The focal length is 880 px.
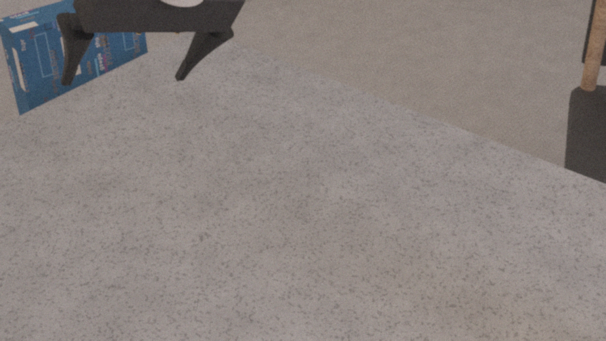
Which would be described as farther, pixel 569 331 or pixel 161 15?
pixel 569 331

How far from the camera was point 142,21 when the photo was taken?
0.67 m

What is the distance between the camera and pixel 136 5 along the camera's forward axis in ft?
2.14

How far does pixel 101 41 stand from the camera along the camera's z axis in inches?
51.72

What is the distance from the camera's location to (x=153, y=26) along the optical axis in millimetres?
680

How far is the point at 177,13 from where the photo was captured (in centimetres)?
68.0

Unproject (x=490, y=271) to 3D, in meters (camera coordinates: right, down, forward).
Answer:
(0.185, 0.100, 0.872)

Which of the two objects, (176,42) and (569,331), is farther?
(176,42)

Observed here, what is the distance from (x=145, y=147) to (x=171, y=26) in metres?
0.39

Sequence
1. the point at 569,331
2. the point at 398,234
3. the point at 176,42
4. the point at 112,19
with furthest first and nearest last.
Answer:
1. the point at 176,42
2. the point at 398,234
3. the point at 569,331
4. the point at 112,19

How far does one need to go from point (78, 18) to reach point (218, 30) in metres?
0.12

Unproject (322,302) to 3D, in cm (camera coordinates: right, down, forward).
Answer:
(1.9, 12.6, 84.0)

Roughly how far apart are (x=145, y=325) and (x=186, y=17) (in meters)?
0.30

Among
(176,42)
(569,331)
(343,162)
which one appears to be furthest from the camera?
(176,42)

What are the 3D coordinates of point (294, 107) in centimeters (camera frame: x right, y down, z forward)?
(-1.1, -8.1, 113.5)

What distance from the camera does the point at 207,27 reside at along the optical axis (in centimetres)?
71.1

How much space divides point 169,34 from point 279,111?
6.075ft

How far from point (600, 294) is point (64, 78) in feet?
1.74

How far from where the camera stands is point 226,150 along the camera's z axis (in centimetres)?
105.6

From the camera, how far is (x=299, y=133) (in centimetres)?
108.4

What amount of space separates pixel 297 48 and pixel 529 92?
0.74 metres

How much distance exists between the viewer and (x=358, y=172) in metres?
1.01
